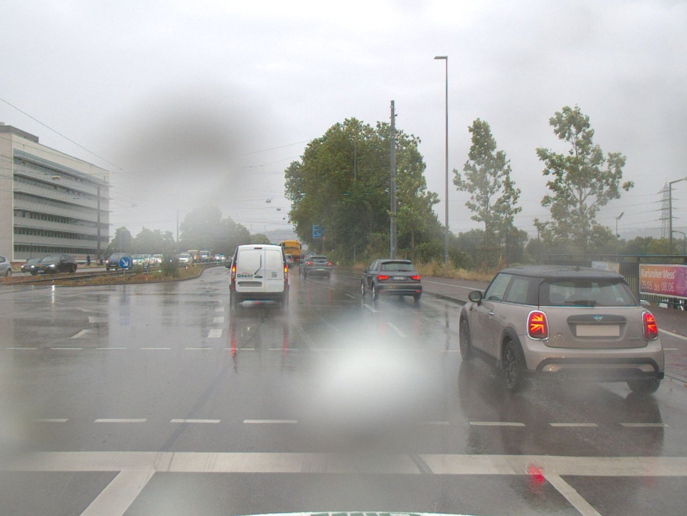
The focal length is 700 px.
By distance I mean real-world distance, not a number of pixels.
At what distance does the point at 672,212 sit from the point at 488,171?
1033 centimetres

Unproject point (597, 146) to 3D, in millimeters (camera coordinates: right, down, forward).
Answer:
(9225, -3857, 25454)

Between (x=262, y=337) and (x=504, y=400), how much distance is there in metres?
12.7

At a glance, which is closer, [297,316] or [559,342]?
[559,342]

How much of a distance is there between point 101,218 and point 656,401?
100 ft

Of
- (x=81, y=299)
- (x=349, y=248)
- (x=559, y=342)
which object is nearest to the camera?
(x=559, y=342)

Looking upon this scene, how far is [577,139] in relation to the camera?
26.5 meters

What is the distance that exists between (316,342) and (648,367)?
634cm

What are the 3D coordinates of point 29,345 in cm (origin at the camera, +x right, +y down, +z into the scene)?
(-548, 145, 1204)

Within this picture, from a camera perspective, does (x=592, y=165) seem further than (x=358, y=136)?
No

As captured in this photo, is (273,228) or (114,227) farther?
(114,227)

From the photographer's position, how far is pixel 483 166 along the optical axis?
37211 mm

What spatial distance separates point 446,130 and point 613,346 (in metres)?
34.0

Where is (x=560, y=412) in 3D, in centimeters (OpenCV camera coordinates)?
(223, 150, 720)

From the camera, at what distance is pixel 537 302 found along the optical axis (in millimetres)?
7600

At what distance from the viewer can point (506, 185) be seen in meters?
37.7

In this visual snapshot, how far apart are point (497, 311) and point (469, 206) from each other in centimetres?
2837

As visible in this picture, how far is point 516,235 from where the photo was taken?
37.2 meters

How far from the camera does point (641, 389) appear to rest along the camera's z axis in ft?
25.7

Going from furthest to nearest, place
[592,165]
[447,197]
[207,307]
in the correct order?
[447,197] > [592,165] > [207,307]

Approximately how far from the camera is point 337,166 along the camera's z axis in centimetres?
6727

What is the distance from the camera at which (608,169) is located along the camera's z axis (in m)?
26.0

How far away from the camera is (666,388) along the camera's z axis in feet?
24.8
